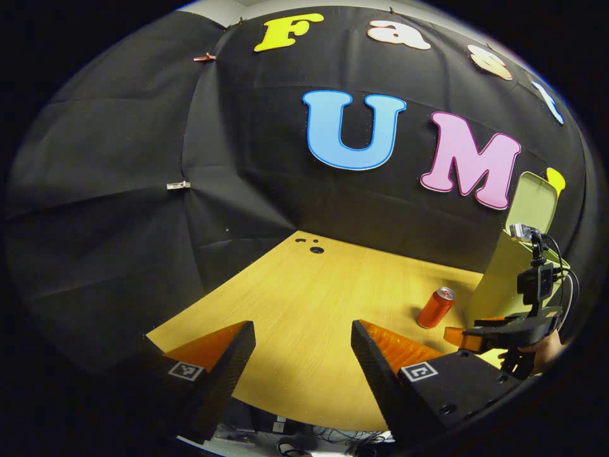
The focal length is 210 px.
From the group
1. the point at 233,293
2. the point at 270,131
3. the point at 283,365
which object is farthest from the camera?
the point at 270,131

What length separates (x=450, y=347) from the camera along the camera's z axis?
0.298 metres

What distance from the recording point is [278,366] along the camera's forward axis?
10.76 inches

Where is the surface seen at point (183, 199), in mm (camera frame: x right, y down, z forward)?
(-466, -130, 676)

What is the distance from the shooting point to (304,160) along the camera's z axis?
0.693 meters

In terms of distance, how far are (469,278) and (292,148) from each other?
90.8cm

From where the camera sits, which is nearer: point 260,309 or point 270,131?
point 260,309

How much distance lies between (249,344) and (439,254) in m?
0.754

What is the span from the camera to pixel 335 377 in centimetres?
25.8

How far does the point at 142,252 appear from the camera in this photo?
0.559 m

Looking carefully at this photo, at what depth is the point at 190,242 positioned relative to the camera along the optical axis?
2.394 feet

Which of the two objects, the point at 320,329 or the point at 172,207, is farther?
the point at 172,207

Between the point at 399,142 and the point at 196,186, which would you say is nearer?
the point at 399,142

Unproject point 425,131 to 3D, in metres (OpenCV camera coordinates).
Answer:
(0.383, -0.353, 0.490)

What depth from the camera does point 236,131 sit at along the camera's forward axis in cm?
71.5

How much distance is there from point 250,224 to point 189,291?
0.433 metres

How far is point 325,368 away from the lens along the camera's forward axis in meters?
0.278

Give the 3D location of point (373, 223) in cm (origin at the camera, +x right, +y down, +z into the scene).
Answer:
(25.4, -2.4, 71.1)

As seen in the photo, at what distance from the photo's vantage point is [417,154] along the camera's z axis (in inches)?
21.12

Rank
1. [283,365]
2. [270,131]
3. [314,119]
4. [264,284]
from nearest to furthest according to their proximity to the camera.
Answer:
[283,365], [264,284], [314,119], [270,131]

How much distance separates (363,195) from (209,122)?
0.689 metres

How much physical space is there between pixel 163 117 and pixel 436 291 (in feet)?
3.340

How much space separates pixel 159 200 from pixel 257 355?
653mm
